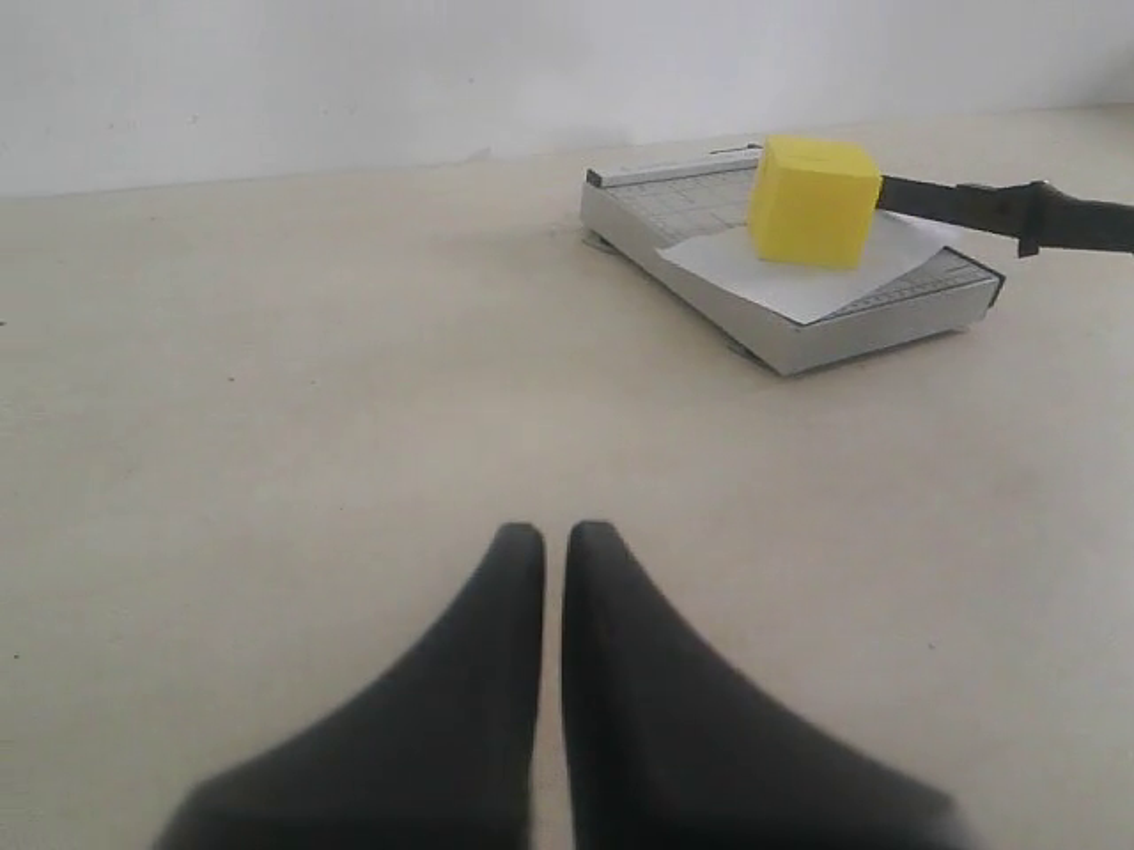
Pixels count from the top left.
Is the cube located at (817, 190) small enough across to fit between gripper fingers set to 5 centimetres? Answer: no
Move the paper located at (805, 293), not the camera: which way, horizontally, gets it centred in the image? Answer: left
